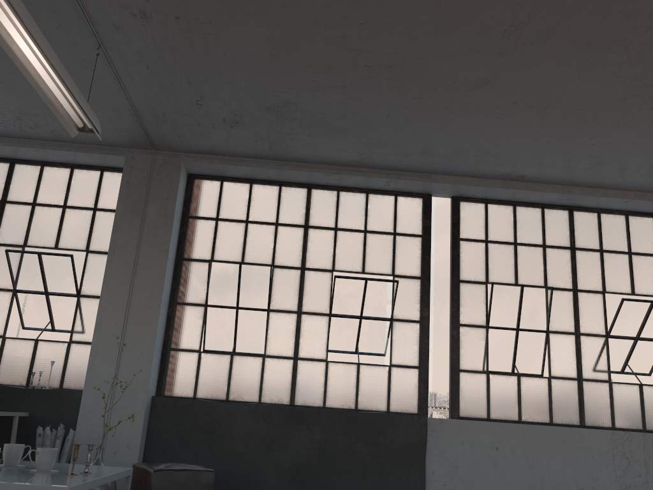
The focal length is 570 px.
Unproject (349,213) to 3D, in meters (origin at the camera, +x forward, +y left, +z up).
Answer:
(5.90, -0.24, 0.49)

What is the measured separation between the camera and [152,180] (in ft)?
18.2

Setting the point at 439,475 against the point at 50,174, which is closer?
the point at 439,475

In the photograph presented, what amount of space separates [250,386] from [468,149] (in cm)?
301

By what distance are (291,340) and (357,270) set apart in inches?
38.0

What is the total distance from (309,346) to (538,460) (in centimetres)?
236

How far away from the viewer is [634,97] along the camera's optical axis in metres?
4.23

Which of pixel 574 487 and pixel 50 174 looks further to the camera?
pixel 50 174

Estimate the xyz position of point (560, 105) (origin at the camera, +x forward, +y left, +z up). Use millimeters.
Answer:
(4386, -1818, 1203)

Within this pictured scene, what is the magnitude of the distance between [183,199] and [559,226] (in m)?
3.95

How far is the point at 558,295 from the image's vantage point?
579 centimetres

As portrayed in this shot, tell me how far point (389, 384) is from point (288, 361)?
1001mm

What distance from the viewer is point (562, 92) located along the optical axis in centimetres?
422

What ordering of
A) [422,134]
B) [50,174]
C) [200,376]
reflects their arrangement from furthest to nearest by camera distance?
[50,174] > [200,376] > [422,134]

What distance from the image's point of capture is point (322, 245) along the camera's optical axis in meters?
5.79

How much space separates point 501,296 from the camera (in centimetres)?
563

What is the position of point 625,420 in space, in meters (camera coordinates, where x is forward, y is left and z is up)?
(5.49, -2.91, -1.55)

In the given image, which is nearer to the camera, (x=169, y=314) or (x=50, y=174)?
(x=169, y=314)

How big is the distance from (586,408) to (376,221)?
109 inches

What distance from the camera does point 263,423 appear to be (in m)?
5.13

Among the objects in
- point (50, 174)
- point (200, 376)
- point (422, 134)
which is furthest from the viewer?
point (50, 174)

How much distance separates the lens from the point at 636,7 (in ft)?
11.0

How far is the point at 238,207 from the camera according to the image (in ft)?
19.2
